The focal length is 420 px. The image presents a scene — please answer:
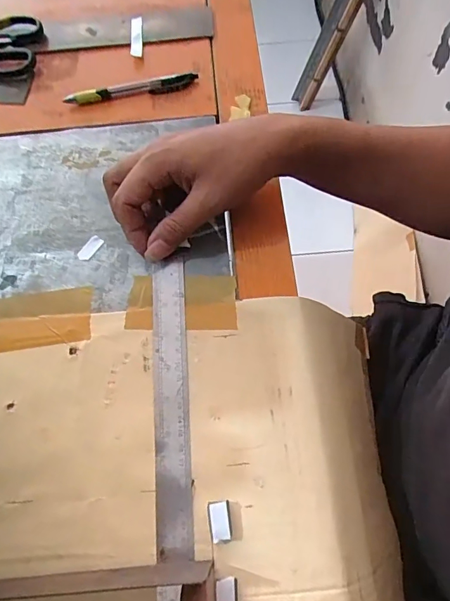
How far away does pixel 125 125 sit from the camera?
414mm

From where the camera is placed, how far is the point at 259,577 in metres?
0.271

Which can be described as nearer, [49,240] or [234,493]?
[234,493]

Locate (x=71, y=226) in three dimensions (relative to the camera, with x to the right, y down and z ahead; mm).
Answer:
(-137, -67, 377)

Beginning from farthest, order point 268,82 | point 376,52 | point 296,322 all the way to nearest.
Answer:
1. point 268,82
2. point 376,52
3. point 296,322

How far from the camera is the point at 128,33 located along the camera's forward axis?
0.466 metres

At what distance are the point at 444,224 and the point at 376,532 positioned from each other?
27.5 centimetres

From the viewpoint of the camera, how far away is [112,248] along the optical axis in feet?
1.199

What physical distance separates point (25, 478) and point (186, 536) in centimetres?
12.1

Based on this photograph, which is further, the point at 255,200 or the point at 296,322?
the point at 255,200

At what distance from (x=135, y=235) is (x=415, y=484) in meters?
0.307

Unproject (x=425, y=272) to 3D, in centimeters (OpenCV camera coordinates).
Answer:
(44.7, -6.3, 94.0)

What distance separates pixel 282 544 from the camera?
278mm

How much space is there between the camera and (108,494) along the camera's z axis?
0.292m

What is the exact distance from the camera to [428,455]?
320 millimetres

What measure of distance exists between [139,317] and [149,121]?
20.7cm

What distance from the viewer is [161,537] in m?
0.281

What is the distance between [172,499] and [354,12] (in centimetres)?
139.9

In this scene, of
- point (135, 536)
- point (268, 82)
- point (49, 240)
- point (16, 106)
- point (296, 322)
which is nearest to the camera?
point (135, 536)

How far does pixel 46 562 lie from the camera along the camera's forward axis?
0.276 meters

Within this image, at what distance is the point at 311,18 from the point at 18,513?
1.936 metres

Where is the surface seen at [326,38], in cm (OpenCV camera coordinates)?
(30.9, -79.6, 128.2)

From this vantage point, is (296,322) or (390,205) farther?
(390,205)
